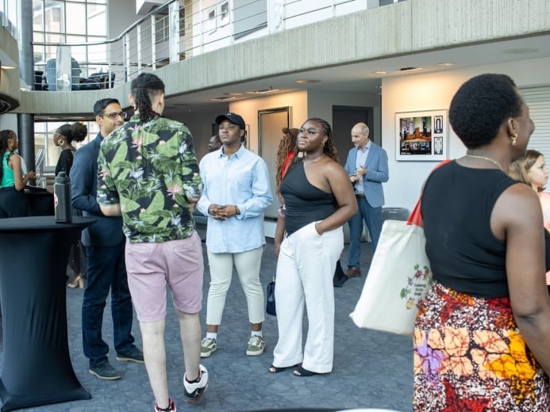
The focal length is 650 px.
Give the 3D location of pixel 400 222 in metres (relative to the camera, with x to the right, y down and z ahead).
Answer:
(0.41, 0.05, 2.12)

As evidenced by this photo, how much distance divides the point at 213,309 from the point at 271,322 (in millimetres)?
1125

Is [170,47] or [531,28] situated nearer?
[531,28]

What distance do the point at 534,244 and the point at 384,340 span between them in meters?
3.85

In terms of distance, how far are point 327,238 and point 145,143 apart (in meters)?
1.53

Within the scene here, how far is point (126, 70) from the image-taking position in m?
17.5

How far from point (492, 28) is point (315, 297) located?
3786 millimetres

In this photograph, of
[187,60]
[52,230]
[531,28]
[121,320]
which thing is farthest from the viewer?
[187,60]

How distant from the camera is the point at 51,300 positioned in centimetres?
404

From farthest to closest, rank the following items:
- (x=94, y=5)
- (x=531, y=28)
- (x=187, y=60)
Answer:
(x=94, y=5)
(x=187, y=60)
(x=531, y=28)

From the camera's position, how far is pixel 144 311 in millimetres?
3482

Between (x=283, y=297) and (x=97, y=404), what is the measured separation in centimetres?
141

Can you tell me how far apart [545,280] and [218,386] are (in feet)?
9.86

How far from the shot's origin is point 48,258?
398 centimetres

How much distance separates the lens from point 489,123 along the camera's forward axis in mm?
1827

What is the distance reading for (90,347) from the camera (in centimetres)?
445

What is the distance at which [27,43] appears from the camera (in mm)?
21546

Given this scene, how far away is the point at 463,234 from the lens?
1820mm

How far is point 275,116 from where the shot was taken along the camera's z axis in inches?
522

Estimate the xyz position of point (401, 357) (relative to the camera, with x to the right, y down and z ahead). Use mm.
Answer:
(965, 1162, 4928)

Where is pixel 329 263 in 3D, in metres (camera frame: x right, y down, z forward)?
(0.38, 0.40, 4.43)

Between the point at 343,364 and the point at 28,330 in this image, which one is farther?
the point at 343,364

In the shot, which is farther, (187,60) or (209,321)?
(187,60)
